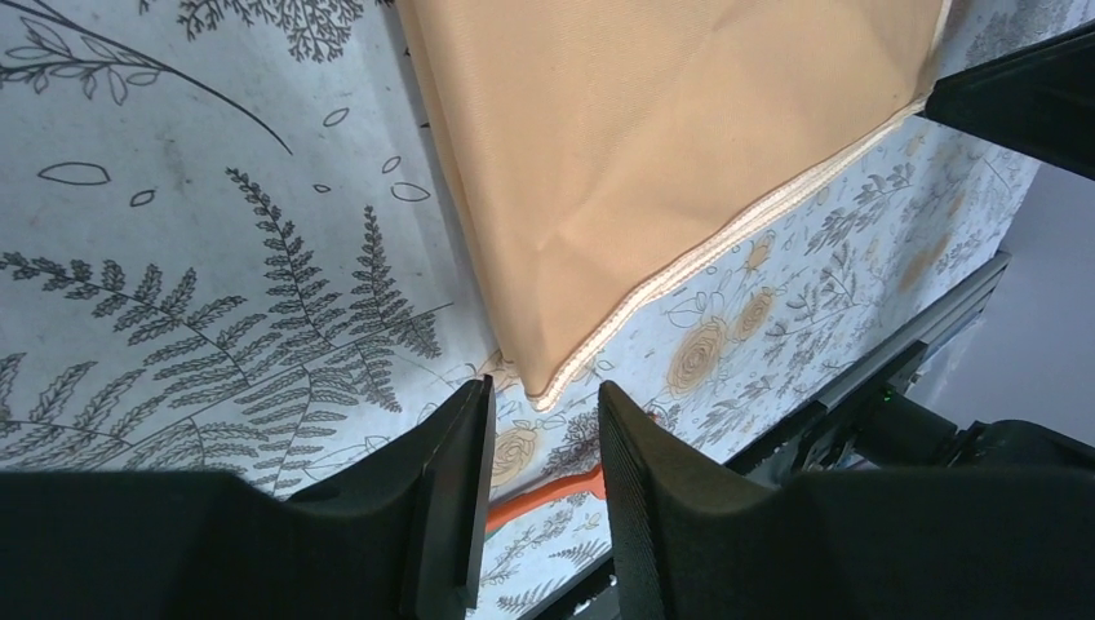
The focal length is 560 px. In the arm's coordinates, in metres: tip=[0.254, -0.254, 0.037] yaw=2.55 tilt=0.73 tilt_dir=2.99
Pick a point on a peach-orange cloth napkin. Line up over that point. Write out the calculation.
Peach-orange cloth napkin: pixel (644, 122)
Spot straight below the gripper: (501, 352)
Error right in the image: about 0.052 m
Error up in the image: about 0.057 m
Image right, in the arm's axes = (cos(yaw), sin(yaw)) = (cos(2.55), sin(2.55)) = (-0.830, 0.558)
Image up, in the arm's axes = (-sin(yaw), cos(yaw)) = (-0.558, -0.830)
Move = error right * image right + error up * image up = 0.052 * (-0.830, 0.558) + 0.057 * (-0.558, -0.830) = (-0.075, -0.018) m
New position = tip + move = (0.254, -0.254) + (-0.075, -0.018) = (0.179, -0.272) m
Length of the move = sqrt((-0.075)^2 + (-0.018)^2) = 0.077 m
Lined up already (within 0.02 m)? 0.077 >= 0.02, so no
